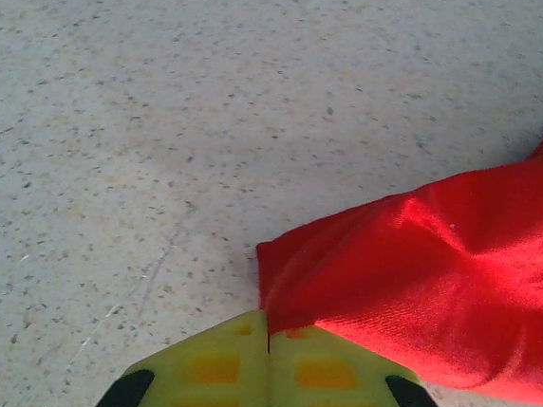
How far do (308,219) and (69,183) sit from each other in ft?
0.458

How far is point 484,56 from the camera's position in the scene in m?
0.267

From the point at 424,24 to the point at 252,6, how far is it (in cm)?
12.5

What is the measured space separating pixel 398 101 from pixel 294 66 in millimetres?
73

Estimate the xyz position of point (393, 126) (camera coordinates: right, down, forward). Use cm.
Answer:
(8.0, -5.1, 24.4)

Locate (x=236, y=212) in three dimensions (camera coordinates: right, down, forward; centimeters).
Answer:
(-2.0, 0.5, 21.7)

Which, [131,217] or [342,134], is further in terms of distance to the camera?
[342,134]

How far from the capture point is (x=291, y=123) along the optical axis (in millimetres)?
234

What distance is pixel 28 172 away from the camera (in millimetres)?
205

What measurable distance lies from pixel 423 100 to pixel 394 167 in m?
0.055

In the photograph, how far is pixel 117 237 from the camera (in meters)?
0.204

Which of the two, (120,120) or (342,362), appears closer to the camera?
(342,362)

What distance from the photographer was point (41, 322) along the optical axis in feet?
0.623

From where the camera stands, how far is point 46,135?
21.0cm

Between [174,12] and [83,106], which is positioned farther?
[174,12]

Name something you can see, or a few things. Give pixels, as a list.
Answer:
- t-shirt [435, 275]

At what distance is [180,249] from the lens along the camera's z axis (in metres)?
0.208

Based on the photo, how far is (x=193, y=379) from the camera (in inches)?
2.71
